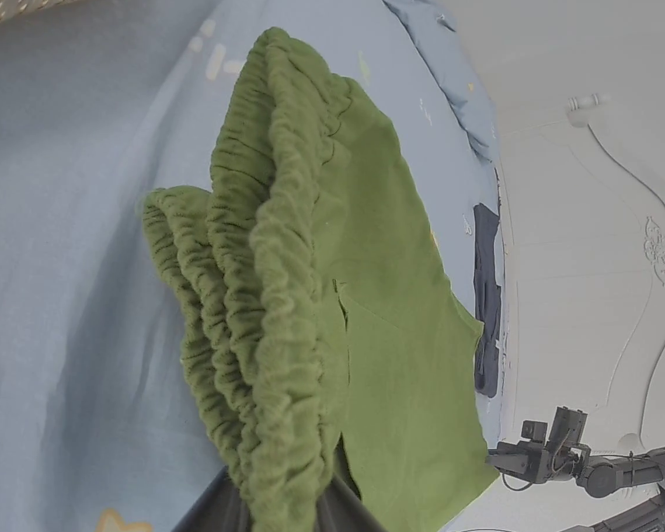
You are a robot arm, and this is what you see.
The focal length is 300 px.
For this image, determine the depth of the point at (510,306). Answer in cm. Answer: 98.9 cm
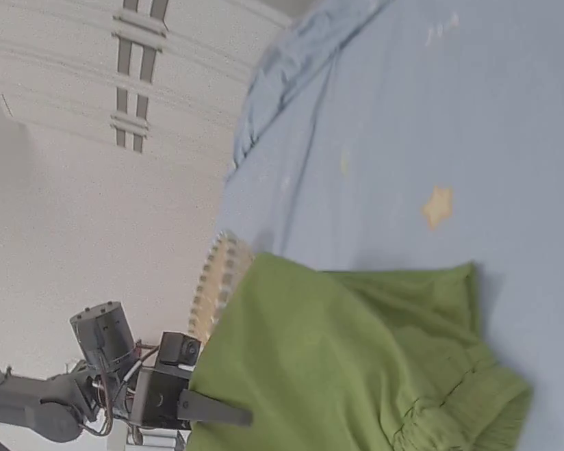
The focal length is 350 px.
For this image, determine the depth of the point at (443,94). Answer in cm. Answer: 32.5 cm
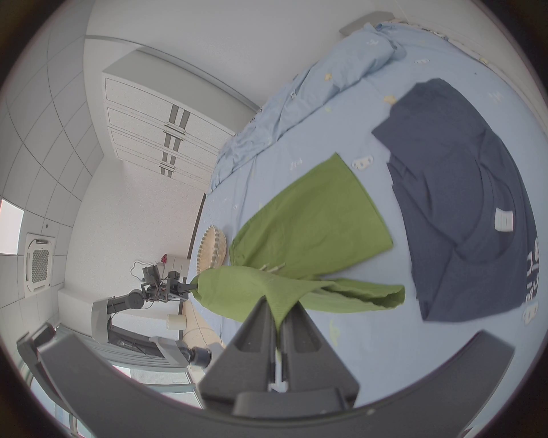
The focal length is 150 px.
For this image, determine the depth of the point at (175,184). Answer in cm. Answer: 231.5 cm
